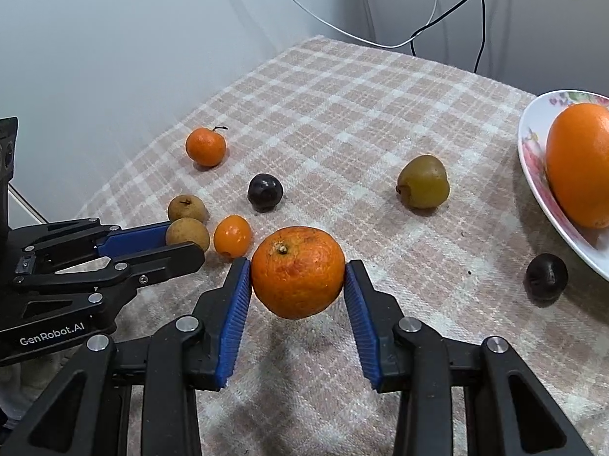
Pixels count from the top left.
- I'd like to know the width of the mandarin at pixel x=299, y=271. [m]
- 0.035 m
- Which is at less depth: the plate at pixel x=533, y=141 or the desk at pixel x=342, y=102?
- the plate
